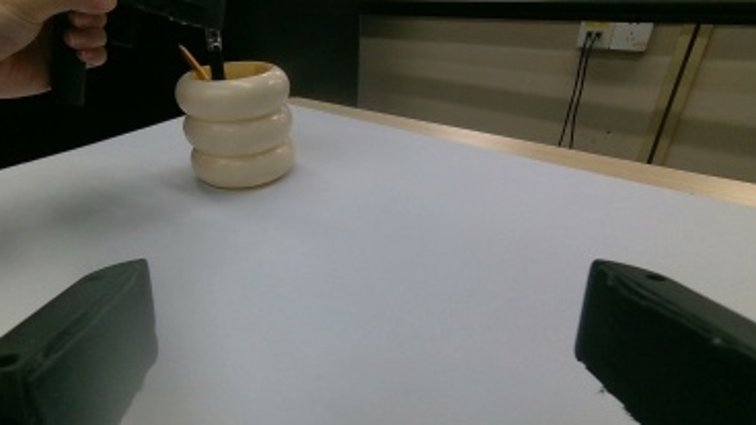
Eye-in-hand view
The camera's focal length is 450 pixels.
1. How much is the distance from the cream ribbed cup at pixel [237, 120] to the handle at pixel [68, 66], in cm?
Around 13.2 centimeters, point to point.
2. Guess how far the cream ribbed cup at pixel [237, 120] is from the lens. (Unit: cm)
The camera is 38.1 centimeters from the cream ribbed cup at pixel [237, 120].
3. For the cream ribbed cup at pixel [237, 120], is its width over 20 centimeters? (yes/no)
No
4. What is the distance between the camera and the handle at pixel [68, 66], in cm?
Looks like 34.1 centimeters.
